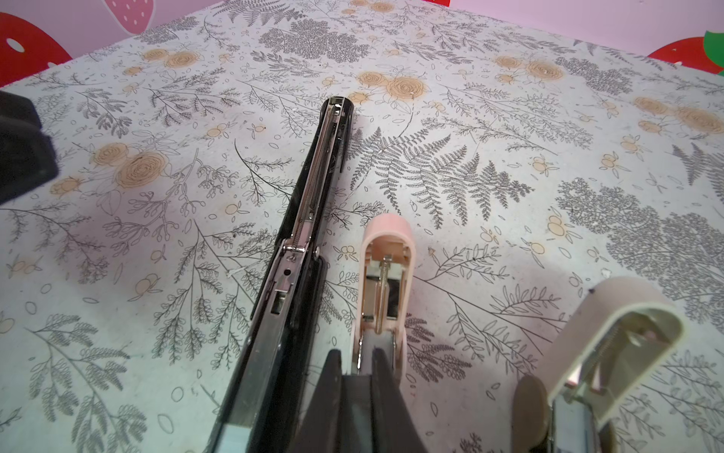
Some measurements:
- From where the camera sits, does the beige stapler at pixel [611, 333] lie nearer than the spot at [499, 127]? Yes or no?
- yes
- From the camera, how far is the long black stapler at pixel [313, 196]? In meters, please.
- 0.165 meters
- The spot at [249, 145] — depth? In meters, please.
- 0.232 meters
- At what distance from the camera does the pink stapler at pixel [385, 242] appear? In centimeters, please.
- 10.0 centimeters
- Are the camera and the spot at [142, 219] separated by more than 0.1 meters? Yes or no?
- yes
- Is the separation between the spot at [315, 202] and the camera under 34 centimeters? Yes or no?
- yes
